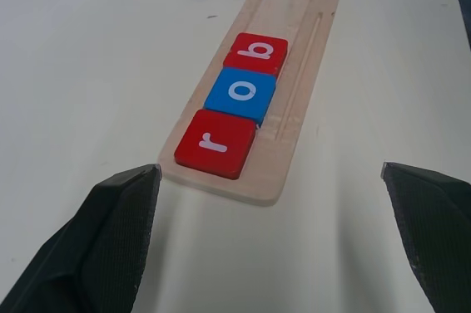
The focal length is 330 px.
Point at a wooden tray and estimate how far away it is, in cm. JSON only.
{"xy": [294, 12], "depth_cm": 19.5}
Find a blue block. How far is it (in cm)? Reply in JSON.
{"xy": [241, 93], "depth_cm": 14.9}
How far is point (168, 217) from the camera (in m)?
0.127
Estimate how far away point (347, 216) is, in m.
0.125
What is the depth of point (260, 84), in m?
0.152
